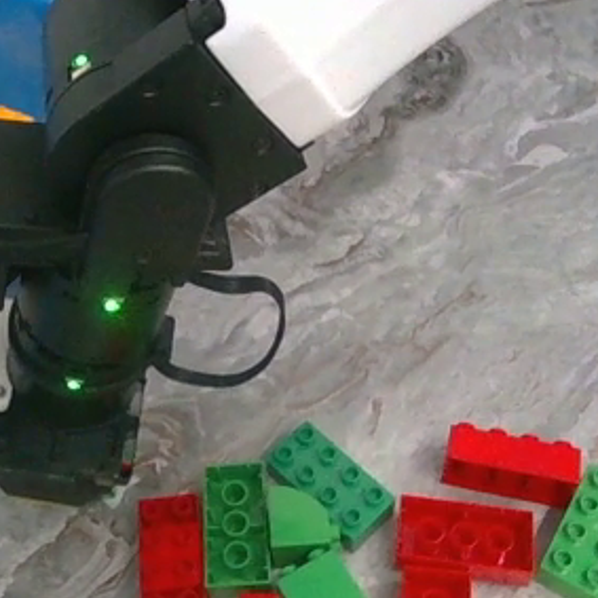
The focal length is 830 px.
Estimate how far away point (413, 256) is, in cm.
53.1
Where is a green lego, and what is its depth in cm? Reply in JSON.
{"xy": [305, 459], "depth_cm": 43.3}
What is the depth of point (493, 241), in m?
0.532
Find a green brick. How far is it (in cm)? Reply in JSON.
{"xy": [588, 552], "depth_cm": 38.8}
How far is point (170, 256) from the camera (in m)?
0.244
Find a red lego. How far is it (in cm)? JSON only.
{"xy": [499, 463], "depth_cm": 40.7}
